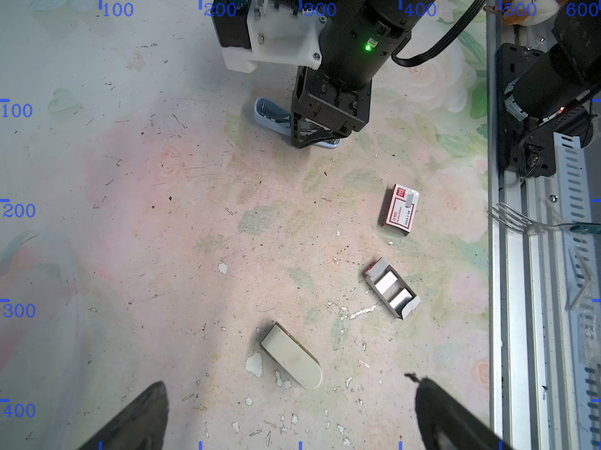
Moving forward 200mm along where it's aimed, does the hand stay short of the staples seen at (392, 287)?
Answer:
No
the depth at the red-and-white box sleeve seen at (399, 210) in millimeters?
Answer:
296mm
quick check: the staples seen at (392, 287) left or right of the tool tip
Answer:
Right
